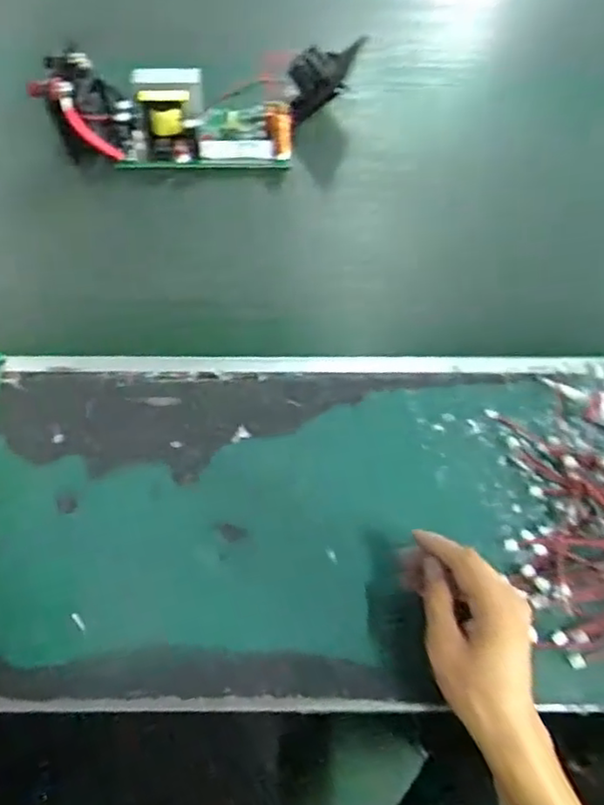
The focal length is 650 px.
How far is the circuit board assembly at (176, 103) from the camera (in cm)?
70.7
